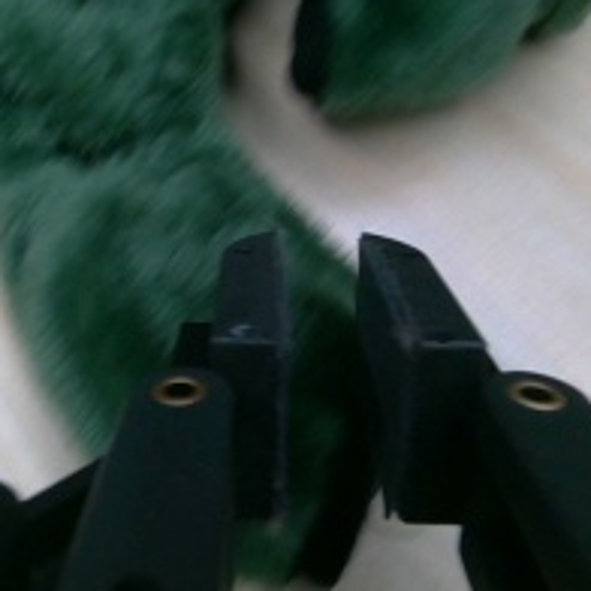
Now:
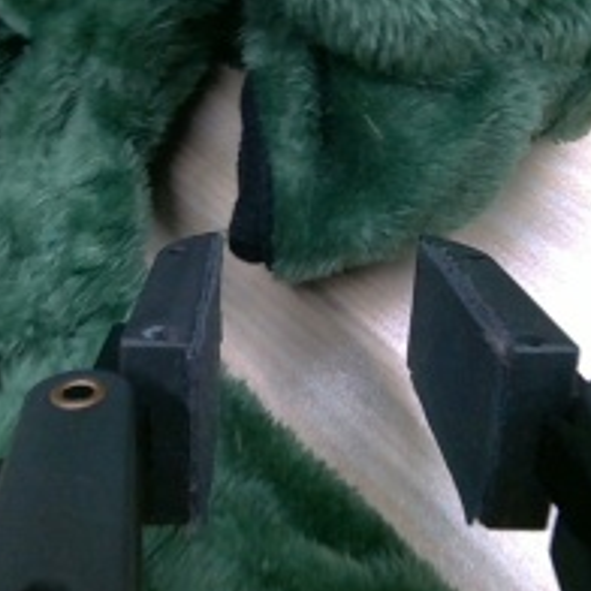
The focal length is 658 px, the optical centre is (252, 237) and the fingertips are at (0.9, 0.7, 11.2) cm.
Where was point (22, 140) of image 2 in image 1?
out of view
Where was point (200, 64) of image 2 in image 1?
out of view
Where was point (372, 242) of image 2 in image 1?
[400, 79]
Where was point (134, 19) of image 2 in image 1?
out of view
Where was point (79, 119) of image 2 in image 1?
out of view
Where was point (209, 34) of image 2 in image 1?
out of view
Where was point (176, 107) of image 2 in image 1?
out of view
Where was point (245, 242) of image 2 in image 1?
[299, 81]
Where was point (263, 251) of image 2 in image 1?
[315, 83]
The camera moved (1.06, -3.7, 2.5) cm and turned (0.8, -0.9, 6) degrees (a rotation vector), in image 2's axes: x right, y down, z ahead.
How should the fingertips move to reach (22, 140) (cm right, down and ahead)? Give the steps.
In image 1: out of view, so can't triangulate
Estimated depth: about 12.2 cm
Right of the camera = (x - centre x) * depth / focal length = (22 - 252) * 12.2 / 658 = -4.3 cm
Down from the camera = (y - centre y) * depth / focal length = (140 - 237) * 12.2 / 658 = -1.8 cm
Offset = (right, down, depth) - fingertips = (-4.3, -1.8, 12.2) - (0.9, 0.7, 11.2) = (-5.2, -2.5, 1.0) cm
Between the fingers? no
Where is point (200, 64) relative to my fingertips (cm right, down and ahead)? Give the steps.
In image 1: out of view, so can't triangulate
Estimated depth: about 13.6 cm
Right of the camera = (x - centre x) * depth / focal length = (200 - 252) * 13.6 / 658 = -1.1 cm
Down from the camera = (y - centre y) * depth / focal length = (64 - 237) * 13.6 / 658 = -3.6 cm
Offset = (right, down, depth) - fingertips = (-1.1, -3.6, 13.6) - (0.9, 0.7, 11.2) = (-2.0, -4.3, 2.4) cm
Between the fingers? no
